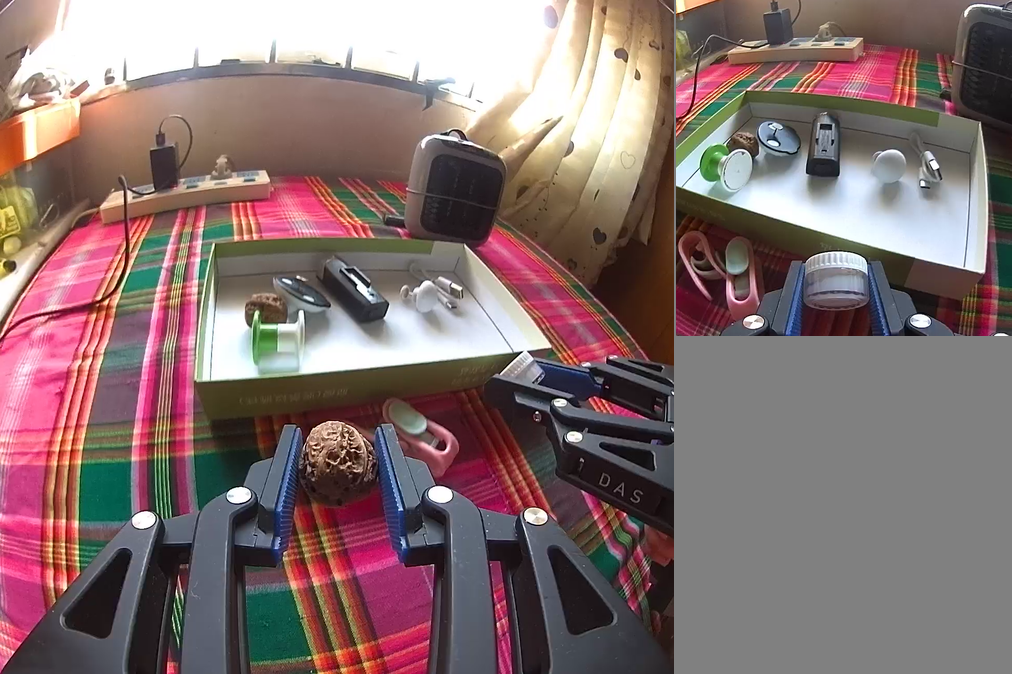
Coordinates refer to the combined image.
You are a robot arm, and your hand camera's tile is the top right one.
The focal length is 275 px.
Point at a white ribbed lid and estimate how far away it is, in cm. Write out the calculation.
Position in the image: (835, 261)
Endpoints: (805, 263), (866, 262)
Span in the image = sqrt((866 - 805)^2 + (263 - 262)^2) = 61 px
Physical span: about 2.5 cm
Distance from the camera = focal length * physical span / span in the image = 275 * 2.5 / 61 = 11.3 cm
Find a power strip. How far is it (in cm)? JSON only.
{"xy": [795, 49], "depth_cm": 41.6}
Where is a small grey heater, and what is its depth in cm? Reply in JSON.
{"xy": [1006, 69], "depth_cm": 20.6}
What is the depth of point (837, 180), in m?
0.215
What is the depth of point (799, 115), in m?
0.271
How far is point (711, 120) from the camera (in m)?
0.236
